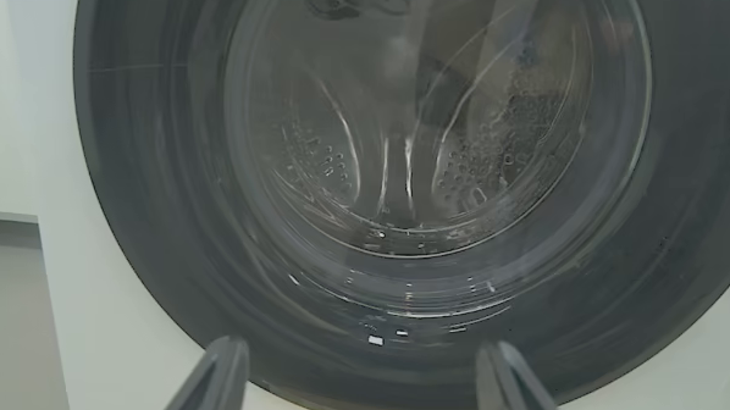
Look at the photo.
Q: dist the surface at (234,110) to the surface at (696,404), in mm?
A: ~450 millimeters
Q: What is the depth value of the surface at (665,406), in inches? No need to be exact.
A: Approximately 20 inches.
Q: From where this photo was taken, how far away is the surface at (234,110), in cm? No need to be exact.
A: About 43 centimeters from the camera.
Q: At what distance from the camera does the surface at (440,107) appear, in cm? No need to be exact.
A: That's 47 centimeters.
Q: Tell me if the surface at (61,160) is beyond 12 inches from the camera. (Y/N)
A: Y
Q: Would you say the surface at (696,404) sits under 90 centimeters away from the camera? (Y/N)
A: Y
